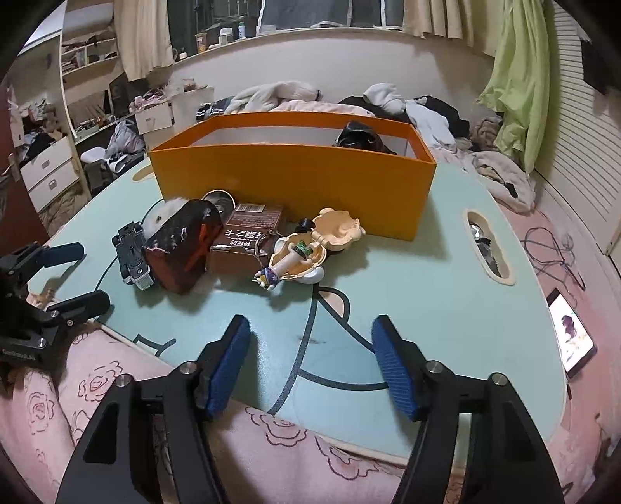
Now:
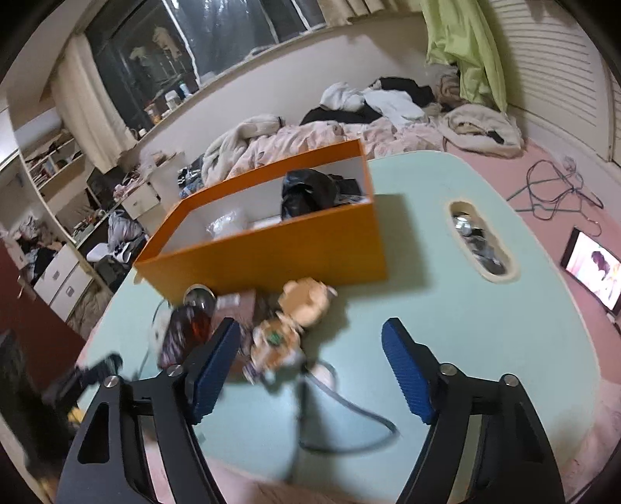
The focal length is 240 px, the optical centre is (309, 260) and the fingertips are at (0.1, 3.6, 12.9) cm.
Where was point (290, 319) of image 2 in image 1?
[321, 236]
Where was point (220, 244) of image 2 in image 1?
[269, 148]
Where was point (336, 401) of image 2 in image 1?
[345, 330]
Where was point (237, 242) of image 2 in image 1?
[288, 152]
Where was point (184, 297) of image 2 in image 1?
[202, 195]
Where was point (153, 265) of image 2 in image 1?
[178, 155]
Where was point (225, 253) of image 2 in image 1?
[267, 162]
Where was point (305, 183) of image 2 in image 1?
[369, 133]
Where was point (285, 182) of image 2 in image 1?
[347, 126]
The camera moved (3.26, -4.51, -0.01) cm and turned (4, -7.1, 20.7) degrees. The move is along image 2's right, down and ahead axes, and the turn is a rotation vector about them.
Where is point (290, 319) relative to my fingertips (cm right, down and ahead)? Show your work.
Match in image 1: (321, 236)
Lens distortion: small
Without the rotation = (321, 236) rotated by (-4, 7.1, -20.7) degrees = (344, 244)
Parallax in y = 244 − 319 = -75 px
Pixels from centre = 244 − 260 = -16 px
Depth = (focal length × move down − pixels from centre × move ahead) / parallax = (240 × (-4.51) − (-16) × (-0.01)) / (-75) = (-1082.4 − 0.16) / (-75) = -1082.56 / (-75) = 14.4 cm
Right of the camera = (x − centre x) × depth / focal length = (290 − 309) × 14.4 / 240 = -1.1 cm
Down from the camera = (y − centre y) × depth / focal length = (319 − 260) × 14.4 / 240 = 3.5 cm
From the fingertips = (right, down, depth) − fingertips = (-1.1, 3.5, 14.4) − (0.1, 3.6, 12.9) = (-1.2, -0.1, 1.5) cm
If I closed now, would that point be between the fingertips? maybe
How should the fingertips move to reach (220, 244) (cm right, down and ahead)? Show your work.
Match in image 1: (269, 148)
Lens distortion: too large to triangulate
Depth by eye ≈ 15.3 cm
Right of the camera ≈ -6.0 cm
Down from the camera ≈ -1.1 cm
From the fingertips = (right, down, depth) − fingertips = (-6.0, -1.1, 15.3) − (0.1, 3.6, 12.9) = (-6.1, -4.7, 2.4) cm
If I closed now, would that point be between the fingertips? no
